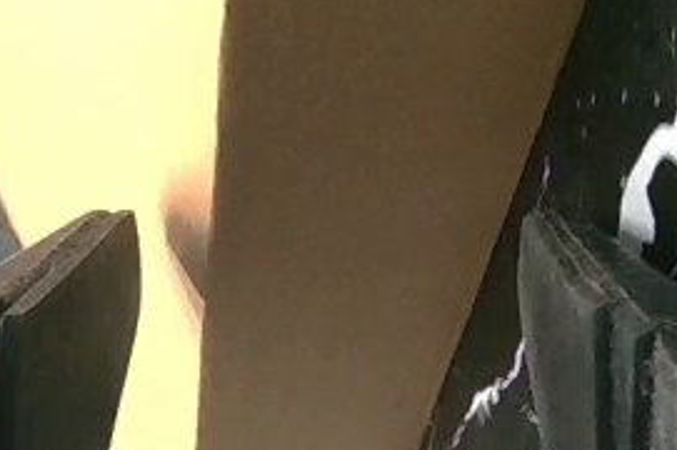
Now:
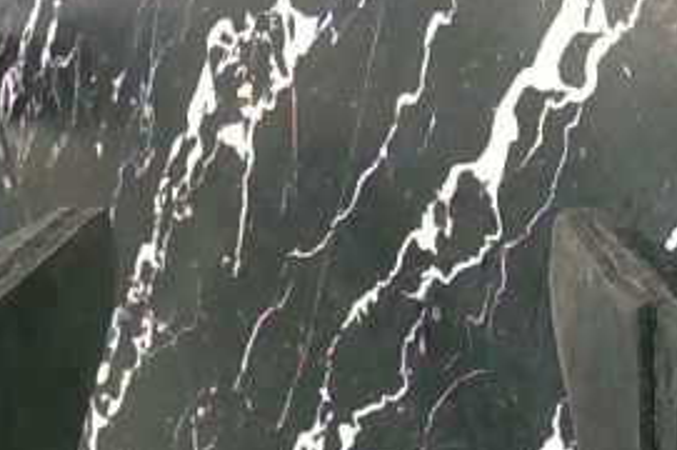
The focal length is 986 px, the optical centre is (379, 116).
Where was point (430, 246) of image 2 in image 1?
hidden
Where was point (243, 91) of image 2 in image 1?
hidden
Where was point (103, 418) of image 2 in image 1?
hidden
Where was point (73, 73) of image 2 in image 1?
hidden
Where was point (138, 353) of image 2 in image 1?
hidden
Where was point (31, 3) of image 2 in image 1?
out of view
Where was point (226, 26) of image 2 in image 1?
out of view
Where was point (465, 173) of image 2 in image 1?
hidden
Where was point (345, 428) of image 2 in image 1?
out of view
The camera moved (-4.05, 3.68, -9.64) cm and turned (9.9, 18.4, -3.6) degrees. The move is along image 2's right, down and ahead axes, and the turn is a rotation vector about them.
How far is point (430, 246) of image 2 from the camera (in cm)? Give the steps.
Match in image 1: hidden, so can't triangulate
Estimated depth ≈ 25.6 cm
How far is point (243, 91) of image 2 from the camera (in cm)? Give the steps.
Match in image 1: hidden, so can't triangulate
Estimated depth ≈ 34.1 cm
